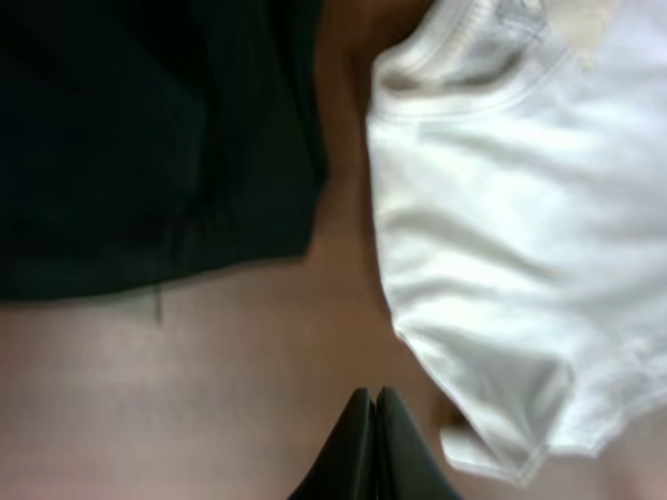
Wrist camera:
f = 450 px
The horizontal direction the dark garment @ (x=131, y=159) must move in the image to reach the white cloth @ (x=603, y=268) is right.
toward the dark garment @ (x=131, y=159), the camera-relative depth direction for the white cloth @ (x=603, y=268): closer
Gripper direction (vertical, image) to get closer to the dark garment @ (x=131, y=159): up.
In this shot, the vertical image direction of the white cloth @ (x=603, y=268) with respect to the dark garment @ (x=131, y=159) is down.
